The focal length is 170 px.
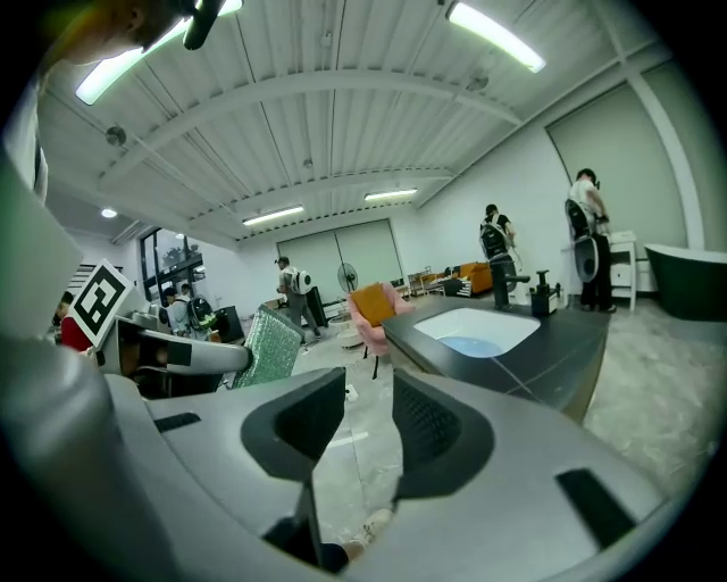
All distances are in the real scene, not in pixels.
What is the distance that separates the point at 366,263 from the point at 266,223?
2871 mm

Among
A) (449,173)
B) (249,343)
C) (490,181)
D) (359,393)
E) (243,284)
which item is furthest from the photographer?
(243,284)

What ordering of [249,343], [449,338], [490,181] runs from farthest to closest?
[490,181] > [449,338] > [249,343]

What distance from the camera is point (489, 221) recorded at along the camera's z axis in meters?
1.772

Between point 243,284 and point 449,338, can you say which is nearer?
point 449,338

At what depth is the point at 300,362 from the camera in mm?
2399

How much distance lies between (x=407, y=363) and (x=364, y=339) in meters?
1.172

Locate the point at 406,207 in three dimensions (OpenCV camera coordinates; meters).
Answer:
(1.269, -2.430, 4.981)

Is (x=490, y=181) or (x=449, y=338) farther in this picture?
(x=490, y=181)

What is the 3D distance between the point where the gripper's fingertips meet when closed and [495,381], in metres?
0.332

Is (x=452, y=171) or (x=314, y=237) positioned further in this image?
(x=314, y=237)

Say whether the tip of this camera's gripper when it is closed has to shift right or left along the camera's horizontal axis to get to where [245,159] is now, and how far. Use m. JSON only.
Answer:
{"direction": "left", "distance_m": 1.535}

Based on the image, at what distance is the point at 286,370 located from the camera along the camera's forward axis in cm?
19.1

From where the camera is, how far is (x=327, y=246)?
4.688 m

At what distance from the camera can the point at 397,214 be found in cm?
493.7

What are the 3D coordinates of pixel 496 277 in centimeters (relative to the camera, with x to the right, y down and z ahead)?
(50.4, -3.0, 56.2)

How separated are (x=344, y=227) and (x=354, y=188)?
4.976ft

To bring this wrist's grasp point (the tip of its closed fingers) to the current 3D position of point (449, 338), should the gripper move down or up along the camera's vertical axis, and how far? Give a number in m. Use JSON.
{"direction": "down", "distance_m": 0.118}

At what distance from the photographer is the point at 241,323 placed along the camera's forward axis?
3989mm

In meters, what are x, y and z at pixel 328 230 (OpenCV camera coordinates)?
(-1.024, -1.563, 4.644)

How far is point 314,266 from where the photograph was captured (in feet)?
15.230

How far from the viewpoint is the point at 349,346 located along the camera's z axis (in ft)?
8.049

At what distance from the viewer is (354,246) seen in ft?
15.878

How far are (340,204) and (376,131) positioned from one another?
2240 mm

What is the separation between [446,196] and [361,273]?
10.063 feet

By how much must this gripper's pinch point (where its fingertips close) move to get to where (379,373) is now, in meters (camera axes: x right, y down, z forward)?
(0.157, 0.843, 1.527)

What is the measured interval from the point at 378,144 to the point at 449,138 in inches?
47.57
